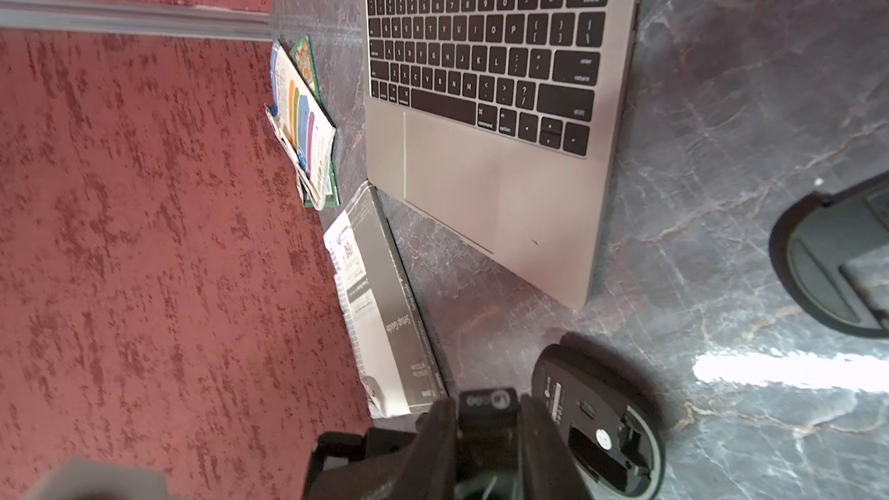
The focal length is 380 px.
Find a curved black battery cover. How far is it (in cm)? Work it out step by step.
Location: (830, 229)
Opposite edges: (816, 319), (873, 177)
Apparent size = sqrt((873 - 816)^2 + (319 - 177)^2) = 153 px
Actual size: about 5.8 cm
Distance from the camera = focal length * actual size / apparent size = 380 * 5.8 / 153 = 14.4 cm
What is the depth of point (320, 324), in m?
0.683
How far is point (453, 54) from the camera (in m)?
0.299
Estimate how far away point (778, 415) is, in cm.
18.0
